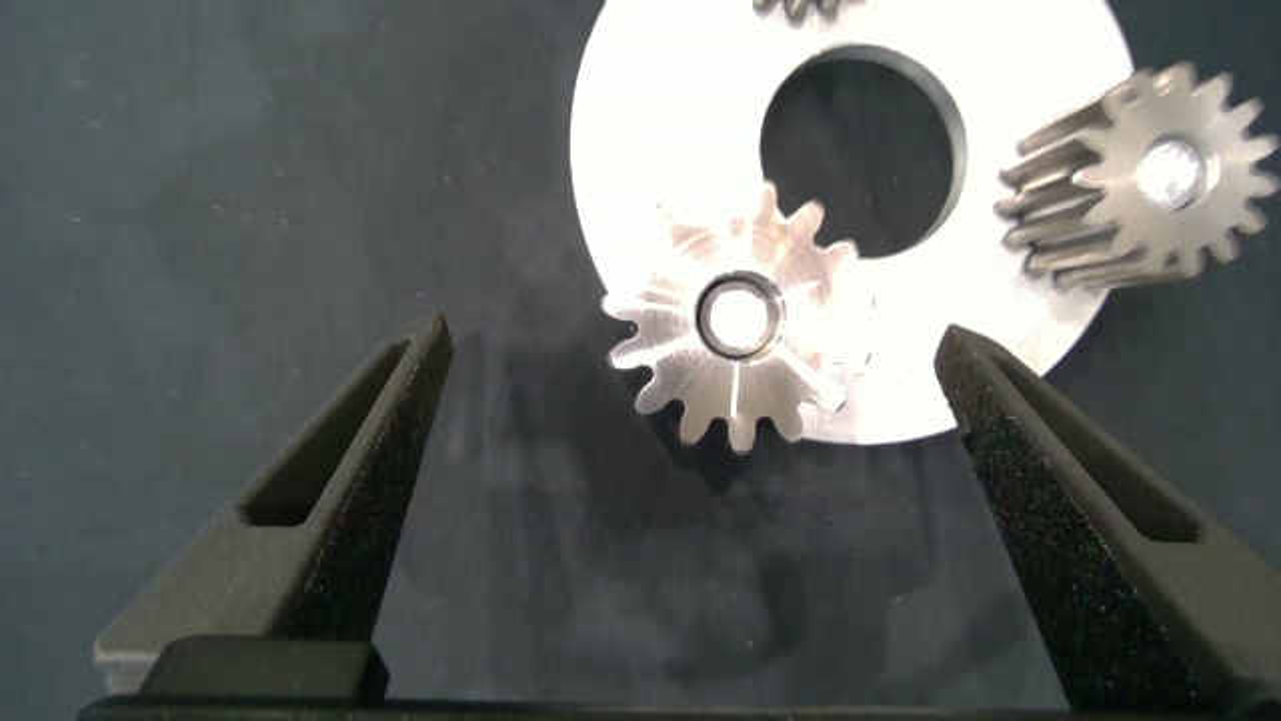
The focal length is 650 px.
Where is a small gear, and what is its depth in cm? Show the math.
Position in the image: (1135, 179)
Edge pixels: (1099, 98), (1180, 277)
Apparent size = √((1180 - 1099)² + (277 - 98)²) = 196 px
True size ≈ 4.0 cm
Distance = focal length × true size / apparent size = 650 × 4.0 / 196 = 13.3 cm
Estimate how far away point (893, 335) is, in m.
0.155
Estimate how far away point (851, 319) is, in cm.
11.4
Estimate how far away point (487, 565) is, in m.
0.152
